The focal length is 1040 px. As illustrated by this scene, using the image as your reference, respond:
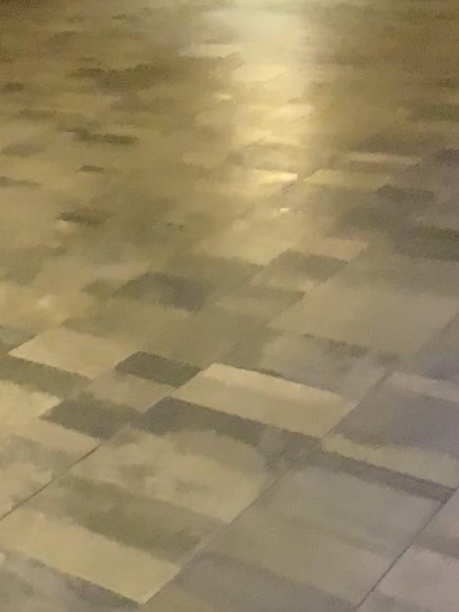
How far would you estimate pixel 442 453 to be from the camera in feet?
9.43

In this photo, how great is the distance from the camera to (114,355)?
12.0 ft

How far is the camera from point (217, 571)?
2.54 metres

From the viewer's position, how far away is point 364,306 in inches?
149

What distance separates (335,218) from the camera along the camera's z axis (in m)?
4.59

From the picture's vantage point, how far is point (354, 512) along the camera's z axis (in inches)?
106

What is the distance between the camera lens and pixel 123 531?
8.98 feet
